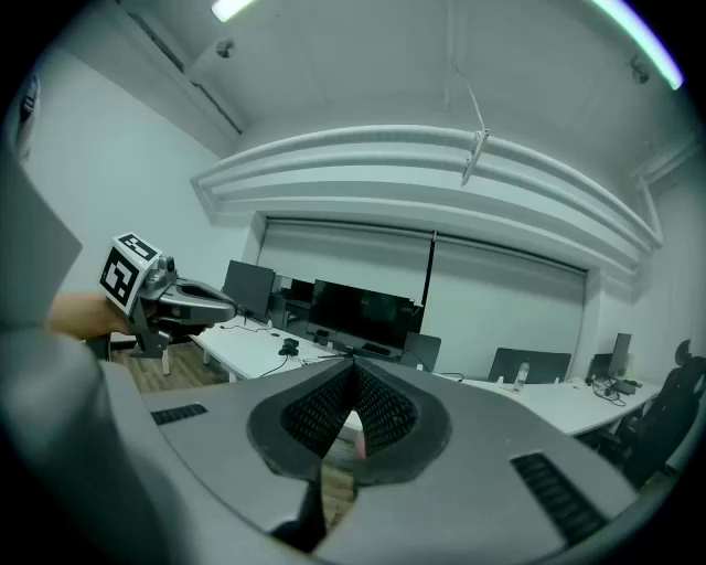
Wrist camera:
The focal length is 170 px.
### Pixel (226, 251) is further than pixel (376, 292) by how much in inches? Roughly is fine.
28 inches.

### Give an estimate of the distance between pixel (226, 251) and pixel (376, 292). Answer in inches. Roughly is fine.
72 inches.

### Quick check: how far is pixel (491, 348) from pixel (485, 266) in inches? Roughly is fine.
27 inches.

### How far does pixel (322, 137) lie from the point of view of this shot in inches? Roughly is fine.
33 inches.

